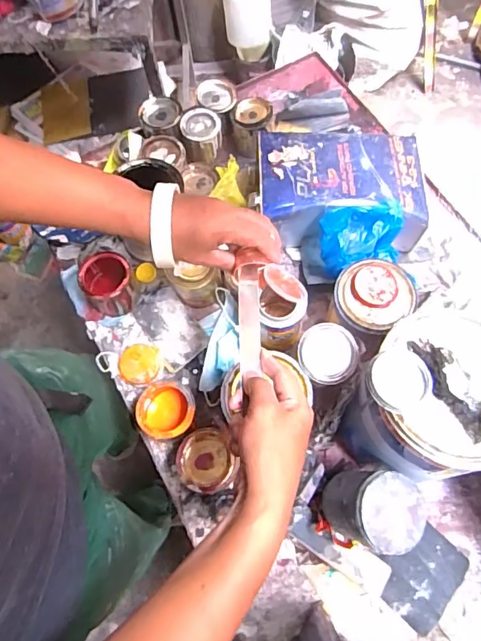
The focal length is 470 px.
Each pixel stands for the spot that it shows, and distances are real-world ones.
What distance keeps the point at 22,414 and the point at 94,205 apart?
0.186m

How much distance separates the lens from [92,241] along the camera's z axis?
2.488ft

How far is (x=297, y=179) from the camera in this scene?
67.0cm

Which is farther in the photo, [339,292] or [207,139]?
[207,139]

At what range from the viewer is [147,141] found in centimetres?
75.1

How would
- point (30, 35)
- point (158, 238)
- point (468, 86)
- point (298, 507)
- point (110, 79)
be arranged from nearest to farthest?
point (158, 238) → point (298, 507) → point (30, 35) → point (110, 79) → point (468, 86)

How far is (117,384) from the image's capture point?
701mm

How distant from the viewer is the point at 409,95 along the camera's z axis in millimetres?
1770

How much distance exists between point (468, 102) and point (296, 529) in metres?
1.765

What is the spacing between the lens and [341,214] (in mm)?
650

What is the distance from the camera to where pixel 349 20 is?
1.549 metres

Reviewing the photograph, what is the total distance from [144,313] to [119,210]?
0.303 metres

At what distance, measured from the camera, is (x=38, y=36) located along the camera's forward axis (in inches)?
35.25

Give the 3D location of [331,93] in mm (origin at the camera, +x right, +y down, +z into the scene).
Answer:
(165, -412, 816)

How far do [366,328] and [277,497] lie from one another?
27.6cm

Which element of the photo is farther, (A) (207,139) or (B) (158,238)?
(A) (207,139)

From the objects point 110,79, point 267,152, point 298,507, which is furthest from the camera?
point 110,79

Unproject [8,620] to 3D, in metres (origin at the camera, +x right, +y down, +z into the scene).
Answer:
(-0.158, 0.203, 0.356)

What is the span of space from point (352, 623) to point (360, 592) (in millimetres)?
35

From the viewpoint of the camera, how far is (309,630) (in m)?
0.600

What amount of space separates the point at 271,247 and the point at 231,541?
0.865 ft

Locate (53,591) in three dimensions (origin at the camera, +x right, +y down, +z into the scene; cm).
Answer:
(-15.6, 22.6, 43.3)

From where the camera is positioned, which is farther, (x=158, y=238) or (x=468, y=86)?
(x=468, y=86)
